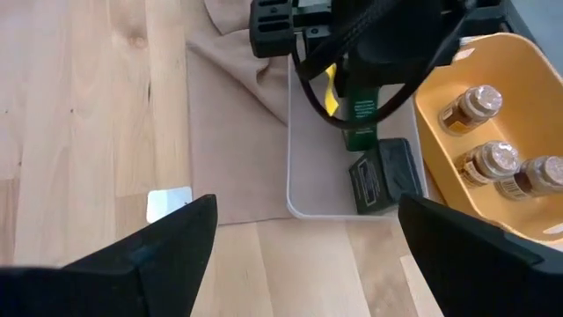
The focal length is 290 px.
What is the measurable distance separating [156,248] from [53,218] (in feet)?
0.997

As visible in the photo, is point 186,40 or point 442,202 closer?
point 442,202

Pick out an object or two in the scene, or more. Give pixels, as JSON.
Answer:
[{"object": "clear tray", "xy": [290, 132]}]

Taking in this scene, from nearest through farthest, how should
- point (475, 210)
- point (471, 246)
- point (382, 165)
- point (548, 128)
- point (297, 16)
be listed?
point (471, 246), point (297, 16), point (382, 165), point (475, 210), point (548, 128)

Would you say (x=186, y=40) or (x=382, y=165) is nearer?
(x=382, y=165)

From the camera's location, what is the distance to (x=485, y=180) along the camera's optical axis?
0.969 feet

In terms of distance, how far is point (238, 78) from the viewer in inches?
13.32

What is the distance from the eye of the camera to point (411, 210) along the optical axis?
0.319 ft

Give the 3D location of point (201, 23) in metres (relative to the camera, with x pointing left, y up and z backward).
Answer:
(0.108, 0.181, -0.379)

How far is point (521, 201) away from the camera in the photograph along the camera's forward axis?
318 millimetres

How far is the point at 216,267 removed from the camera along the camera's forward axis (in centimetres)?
28.1

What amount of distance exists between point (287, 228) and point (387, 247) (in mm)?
108

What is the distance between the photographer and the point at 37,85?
33.4 cm

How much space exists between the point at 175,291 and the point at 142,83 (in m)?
0.331

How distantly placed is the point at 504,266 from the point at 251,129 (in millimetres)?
287

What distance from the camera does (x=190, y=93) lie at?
1.115 ft

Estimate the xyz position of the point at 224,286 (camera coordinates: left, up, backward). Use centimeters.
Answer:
(5.6, -12.5, -27.5)

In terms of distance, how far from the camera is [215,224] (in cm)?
10.4
